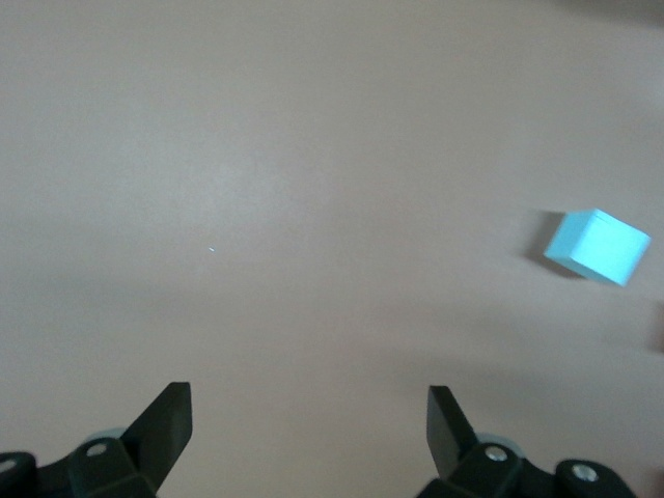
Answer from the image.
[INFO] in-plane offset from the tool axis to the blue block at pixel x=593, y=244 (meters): right 0.28, up 0.05
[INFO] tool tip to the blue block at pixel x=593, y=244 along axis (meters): 0.26
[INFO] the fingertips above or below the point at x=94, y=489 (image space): above
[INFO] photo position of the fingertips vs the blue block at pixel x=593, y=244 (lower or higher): lower
